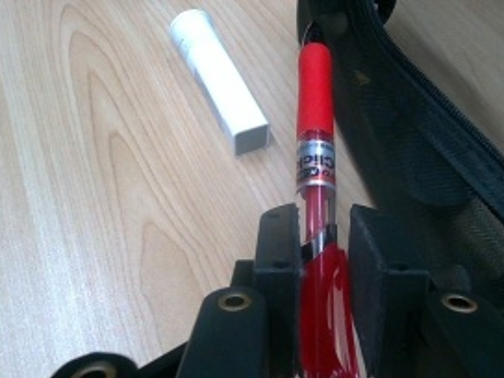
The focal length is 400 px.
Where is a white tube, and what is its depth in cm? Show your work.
Pixel: (221, 78)
Opposite edges: (205, 89), (237, 71)
Apparent span = √((237 - 205)² + (89 - 71)²) = 37 px
Actual span ≈ 1.9 cm
Depth = focal length · actual span / apparent span = 400 · 1.9 / 37 = 20.5 cm
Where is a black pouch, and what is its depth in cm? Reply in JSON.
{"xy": [484, 158], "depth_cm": 12.0}
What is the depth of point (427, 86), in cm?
12.6
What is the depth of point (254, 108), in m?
0.20
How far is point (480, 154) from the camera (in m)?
0.12
